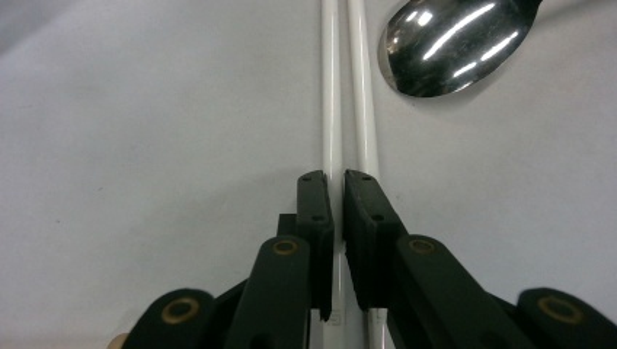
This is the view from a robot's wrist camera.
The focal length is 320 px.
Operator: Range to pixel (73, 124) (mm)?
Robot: About 109 millimetres.
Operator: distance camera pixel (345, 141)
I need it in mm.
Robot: Depth: 108 millimetres.
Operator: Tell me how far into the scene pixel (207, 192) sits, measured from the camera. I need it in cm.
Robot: Roughly 11.0 centimetres from the viewpoint.
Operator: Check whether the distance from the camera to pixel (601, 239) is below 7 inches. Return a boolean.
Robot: true
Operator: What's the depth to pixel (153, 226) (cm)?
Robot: Looks like 10.8 centimetres.
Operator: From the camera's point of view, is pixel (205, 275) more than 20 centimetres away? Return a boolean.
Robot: false
